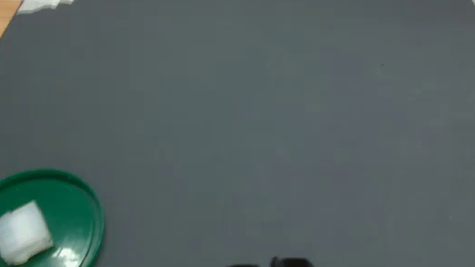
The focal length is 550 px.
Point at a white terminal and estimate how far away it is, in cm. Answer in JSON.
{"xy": [22, 233], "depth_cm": 29.3}
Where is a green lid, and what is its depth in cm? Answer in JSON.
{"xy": [68, 255], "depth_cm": 29.7}
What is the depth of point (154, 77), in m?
0.395
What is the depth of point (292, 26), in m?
0.425
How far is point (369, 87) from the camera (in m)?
0.376
